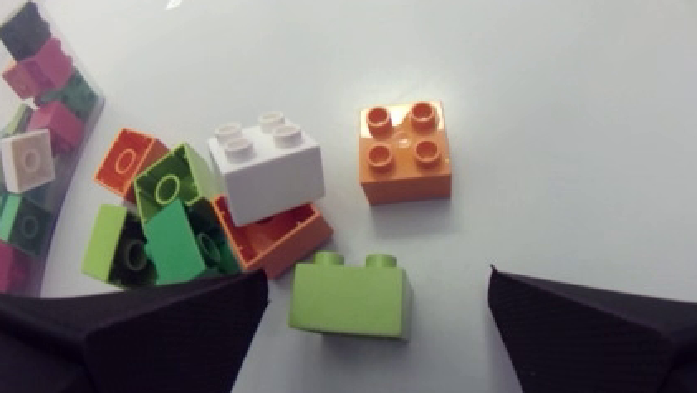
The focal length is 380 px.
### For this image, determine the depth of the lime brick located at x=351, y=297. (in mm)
About 100 millimetres

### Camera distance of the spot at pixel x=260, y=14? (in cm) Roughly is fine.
About 21 centimetres

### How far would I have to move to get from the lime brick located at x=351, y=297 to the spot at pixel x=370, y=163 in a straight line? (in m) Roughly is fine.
About 0.05 metres

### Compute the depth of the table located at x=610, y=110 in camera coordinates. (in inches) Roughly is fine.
About 5 inches

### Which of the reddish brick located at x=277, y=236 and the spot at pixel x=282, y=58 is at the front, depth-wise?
The reddish brick located at x=277, y=236

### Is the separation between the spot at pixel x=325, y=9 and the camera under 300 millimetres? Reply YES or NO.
YES

